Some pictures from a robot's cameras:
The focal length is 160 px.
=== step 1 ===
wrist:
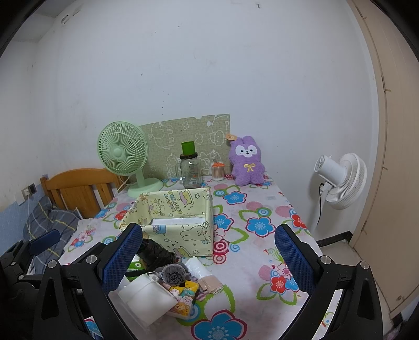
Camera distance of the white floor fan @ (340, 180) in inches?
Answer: 22.0 inches.
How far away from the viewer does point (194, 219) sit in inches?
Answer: 17.4 inches.
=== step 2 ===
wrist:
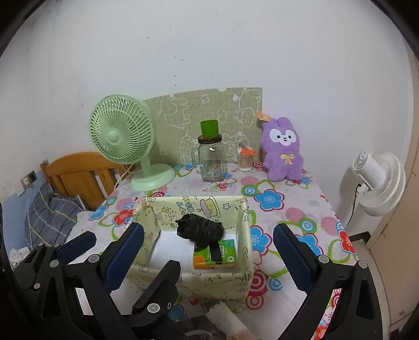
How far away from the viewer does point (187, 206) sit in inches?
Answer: 11.5 inches.
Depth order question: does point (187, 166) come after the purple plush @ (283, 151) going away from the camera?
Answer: Yep.
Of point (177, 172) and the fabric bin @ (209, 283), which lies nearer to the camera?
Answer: The fabric bin @ (209, 283).
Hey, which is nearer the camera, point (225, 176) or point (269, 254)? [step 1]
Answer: Point (269, 254).
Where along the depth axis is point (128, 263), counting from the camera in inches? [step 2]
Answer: 3.2 inches.
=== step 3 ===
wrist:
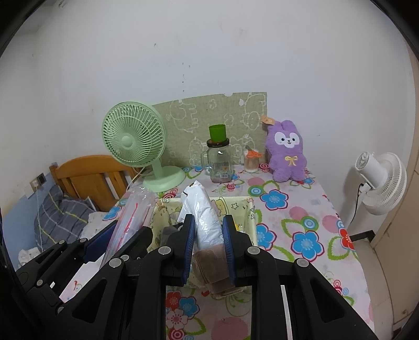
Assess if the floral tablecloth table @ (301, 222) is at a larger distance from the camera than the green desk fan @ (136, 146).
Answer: Nope.
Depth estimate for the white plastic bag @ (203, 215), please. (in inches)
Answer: 4.8 inches.
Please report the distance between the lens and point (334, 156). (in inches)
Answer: 21.8 inches.
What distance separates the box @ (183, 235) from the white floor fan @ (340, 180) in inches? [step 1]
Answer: 28.2 inches.
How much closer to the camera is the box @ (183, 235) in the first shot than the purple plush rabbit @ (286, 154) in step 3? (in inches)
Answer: 6.9 inches.
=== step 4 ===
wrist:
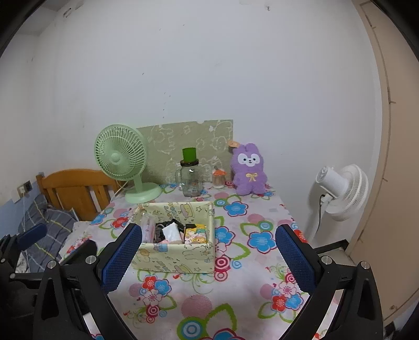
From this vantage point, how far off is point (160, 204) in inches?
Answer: 16.0 inches.
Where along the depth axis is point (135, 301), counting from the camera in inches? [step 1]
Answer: 7.1 inches.
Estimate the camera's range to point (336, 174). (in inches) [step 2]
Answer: 23.1 inches.
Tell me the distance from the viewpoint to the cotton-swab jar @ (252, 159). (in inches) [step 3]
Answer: 21.5 inches.
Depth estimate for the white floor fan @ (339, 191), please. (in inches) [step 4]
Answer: 21.8 inches.
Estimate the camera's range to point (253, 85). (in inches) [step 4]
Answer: 23.3 inches.
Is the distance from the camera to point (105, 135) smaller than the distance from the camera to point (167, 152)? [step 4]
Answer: Yep.
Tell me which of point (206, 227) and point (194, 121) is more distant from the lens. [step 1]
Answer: Point (194, 121).
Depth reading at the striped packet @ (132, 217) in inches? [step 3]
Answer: 5.2 inches.
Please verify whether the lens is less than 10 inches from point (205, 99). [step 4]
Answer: Nope.
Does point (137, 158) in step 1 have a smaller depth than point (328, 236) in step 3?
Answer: Nope.
